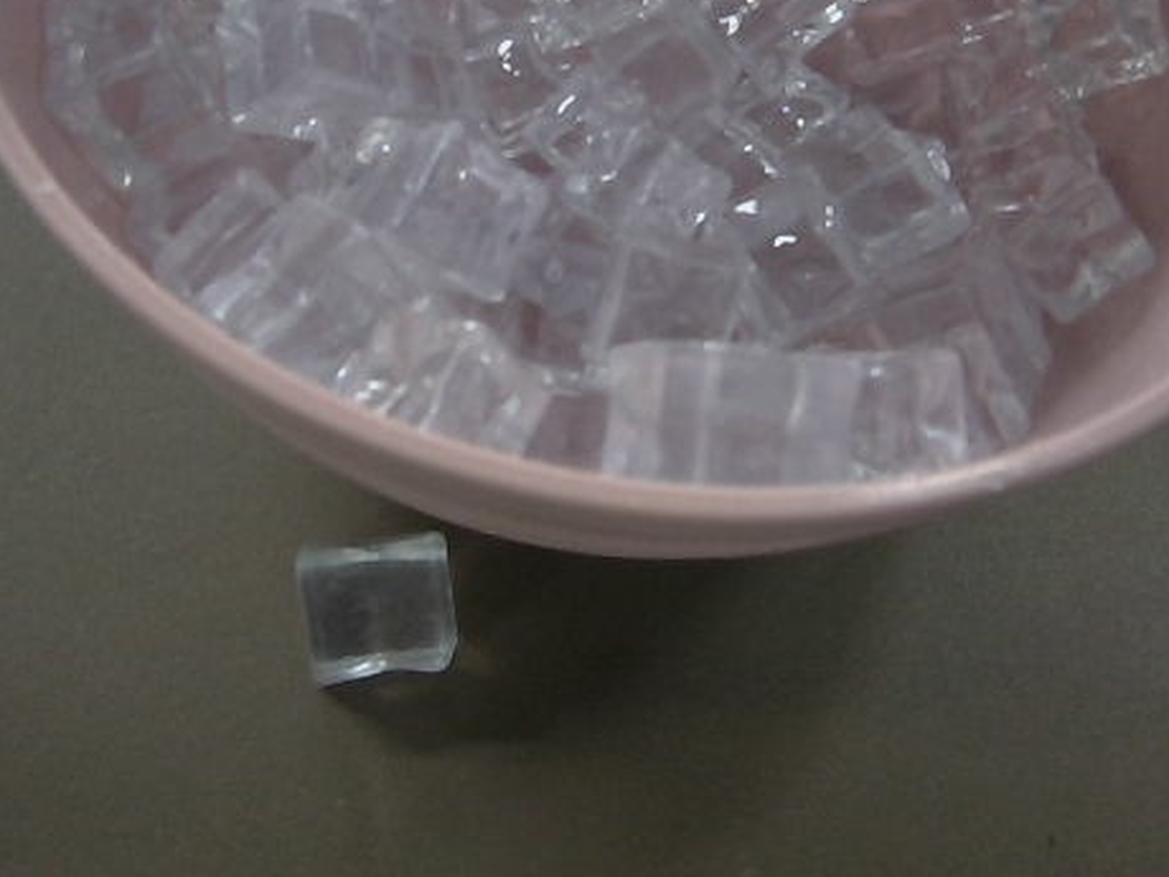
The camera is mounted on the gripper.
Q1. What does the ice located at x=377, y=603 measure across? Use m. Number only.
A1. 0.025

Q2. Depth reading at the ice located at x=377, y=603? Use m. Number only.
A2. 0.207

